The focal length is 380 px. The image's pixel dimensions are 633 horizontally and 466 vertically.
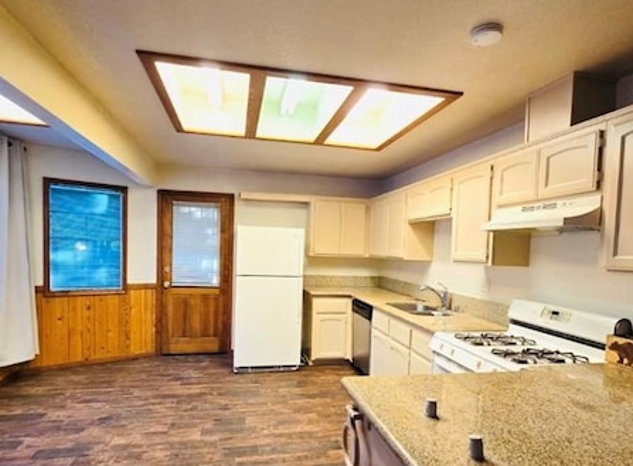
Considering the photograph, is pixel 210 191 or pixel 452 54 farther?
pixel 210 191

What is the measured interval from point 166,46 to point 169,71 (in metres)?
0.41

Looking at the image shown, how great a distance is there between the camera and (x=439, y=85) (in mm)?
2327

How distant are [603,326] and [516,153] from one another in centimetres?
110

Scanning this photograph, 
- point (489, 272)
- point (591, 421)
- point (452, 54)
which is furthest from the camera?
point (489, 272)

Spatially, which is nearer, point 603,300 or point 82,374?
point 603,300

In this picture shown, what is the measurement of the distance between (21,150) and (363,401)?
4322 mm

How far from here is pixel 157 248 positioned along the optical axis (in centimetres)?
472

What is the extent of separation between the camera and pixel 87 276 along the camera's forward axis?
4276 millimetres

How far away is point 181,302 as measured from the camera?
4766 millimetres

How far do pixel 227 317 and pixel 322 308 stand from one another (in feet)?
4.30

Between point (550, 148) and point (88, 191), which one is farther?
point (88, 191)

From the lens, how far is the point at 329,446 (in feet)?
8.33

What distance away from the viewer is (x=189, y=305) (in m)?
4.78

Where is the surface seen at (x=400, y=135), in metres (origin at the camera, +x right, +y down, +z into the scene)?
(0.70, -0.80, 3.26)

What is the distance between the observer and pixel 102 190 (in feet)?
14.6

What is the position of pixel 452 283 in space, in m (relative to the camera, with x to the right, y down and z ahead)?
(1.30, 0.50, 3.56)

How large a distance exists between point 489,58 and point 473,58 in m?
0.08

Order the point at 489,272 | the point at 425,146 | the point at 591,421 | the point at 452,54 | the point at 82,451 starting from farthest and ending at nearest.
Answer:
the point at 425,146 → the point at 489,272 → the point at 82,451 → the point at 452,54 → the point at 591,421

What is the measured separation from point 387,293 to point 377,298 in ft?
1.50

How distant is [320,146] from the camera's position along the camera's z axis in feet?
12.0

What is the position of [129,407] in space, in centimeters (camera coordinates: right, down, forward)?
(-162, 152, 313)

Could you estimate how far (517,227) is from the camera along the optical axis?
2110 mm
